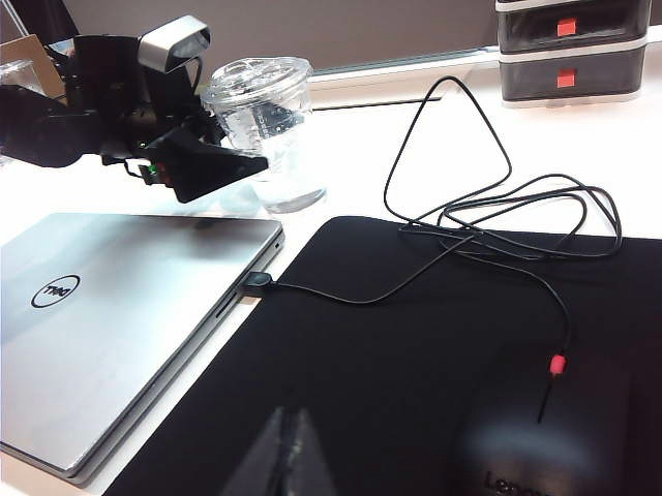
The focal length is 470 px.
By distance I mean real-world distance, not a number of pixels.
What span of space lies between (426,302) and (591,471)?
0.141 metres

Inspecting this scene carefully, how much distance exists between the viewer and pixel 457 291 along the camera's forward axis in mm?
297

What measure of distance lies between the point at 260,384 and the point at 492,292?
0.150 m

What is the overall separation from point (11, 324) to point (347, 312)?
0.266 m

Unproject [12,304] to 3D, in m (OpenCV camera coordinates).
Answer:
(-0.269, 0.048, 0.391)

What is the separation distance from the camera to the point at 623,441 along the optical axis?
0.175m

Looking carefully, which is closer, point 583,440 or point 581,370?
point 583,440

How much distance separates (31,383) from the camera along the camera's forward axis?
0.303 m

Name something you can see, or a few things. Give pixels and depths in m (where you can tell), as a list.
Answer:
- dark mouse (538, 455): 0.174 m
- laptop (115, 311): 0.346 m
- cup (264, 115): 0.381 m
- looped black cable (486, 217)

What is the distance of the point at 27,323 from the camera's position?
0.362 meters

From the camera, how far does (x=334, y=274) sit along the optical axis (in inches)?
13.49

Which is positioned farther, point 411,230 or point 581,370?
point 411,230

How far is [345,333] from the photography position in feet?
0.955

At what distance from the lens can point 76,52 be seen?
402 millimetres

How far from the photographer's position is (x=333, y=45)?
2.459ft

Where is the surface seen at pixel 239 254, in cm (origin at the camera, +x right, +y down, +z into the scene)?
(-7.7, 0.7, 36.9)

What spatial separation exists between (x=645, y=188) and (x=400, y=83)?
1.350 ft

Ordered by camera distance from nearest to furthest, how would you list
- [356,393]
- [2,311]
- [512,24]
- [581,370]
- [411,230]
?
[581,370], [356,393], [411,230], [2,311], [512,24]
